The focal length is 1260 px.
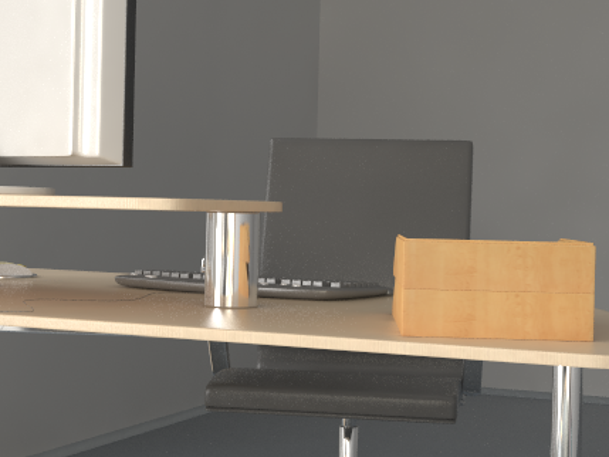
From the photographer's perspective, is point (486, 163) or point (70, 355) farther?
point (486, 163)

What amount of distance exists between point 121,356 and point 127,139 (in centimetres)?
301

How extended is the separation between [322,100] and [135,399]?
2.19 m

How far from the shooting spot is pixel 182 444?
4602 mm

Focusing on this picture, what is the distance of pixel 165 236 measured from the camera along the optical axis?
4992 millimetres

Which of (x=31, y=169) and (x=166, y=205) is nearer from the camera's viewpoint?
(x=166, y=205)

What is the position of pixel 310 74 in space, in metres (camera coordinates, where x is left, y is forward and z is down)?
(-0.03, 6.32, -0.77)

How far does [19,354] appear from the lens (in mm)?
4117

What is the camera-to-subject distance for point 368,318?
1.72 m

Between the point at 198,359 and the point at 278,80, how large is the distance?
146 centimetres

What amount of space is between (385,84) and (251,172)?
97 centimetres

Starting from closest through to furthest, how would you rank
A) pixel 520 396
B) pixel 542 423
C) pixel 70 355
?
pixel 70 355
pixel 542 423
pixel 520 396

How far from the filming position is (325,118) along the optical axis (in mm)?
6405

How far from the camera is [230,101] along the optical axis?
5498mm

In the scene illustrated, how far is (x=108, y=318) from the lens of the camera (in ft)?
5.34

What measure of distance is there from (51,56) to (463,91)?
4.48 metres

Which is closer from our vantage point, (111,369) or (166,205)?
(166,205)

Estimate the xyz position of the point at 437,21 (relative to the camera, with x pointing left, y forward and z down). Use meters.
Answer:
(-0.65, 6.17, -1.01)

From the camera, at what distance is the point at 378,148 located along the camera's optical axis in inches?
117

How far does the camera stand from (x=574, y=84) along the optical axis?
591 cm

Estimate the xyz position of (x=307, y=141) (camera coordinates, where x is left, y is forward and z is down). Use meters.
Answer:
(-0.01, 3.00, -0.21)

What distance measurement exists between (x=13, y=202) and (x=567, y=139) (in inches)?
181

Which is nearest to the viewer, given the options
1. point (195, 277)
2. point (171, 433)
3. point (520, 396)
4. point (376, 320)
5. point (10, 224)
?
point (376, 320)
